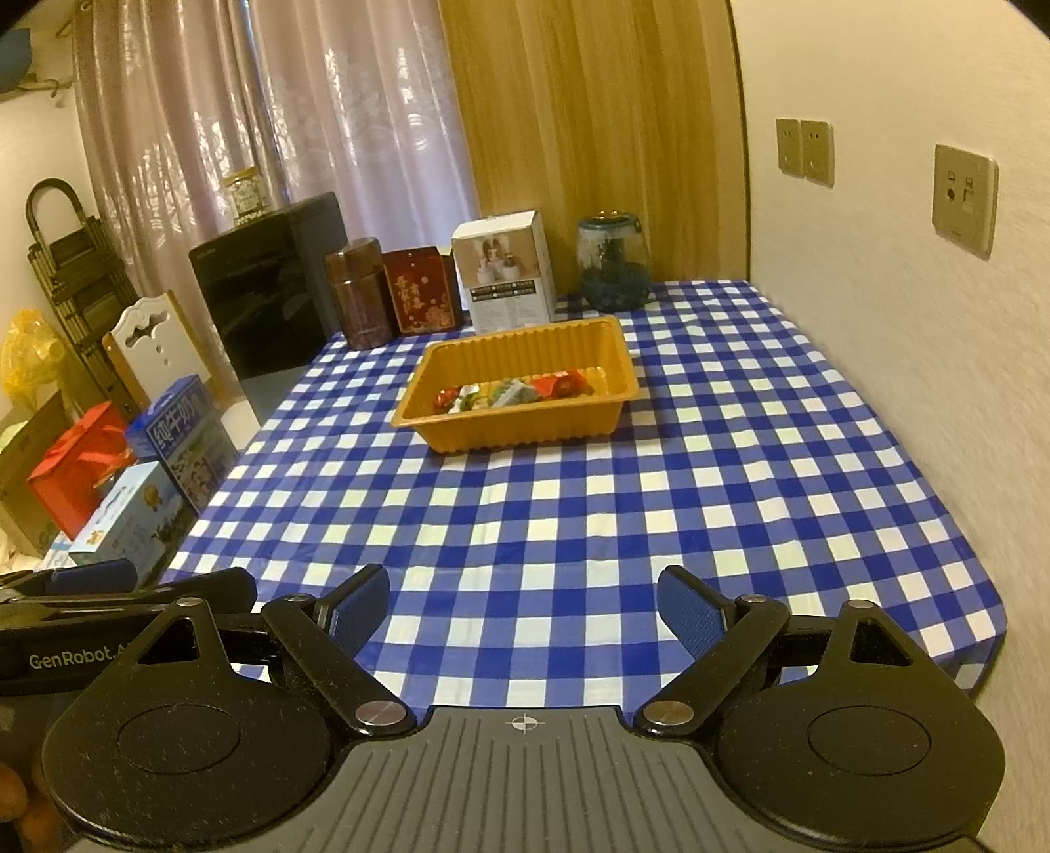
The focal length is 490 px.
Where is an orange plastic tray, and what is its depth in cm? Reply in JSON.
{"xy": [592, 348], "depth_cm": 67.4}
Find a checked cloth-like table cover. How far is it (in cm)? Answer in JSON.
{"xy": [749, 469], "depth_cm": 47.3}
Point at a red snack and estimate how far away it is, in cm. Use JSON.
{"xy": [450, 395], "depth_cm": 62.8}
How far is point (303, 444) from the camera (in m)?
0.651
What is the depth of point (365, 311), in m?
0.843
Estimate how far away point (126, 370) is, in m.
1.147
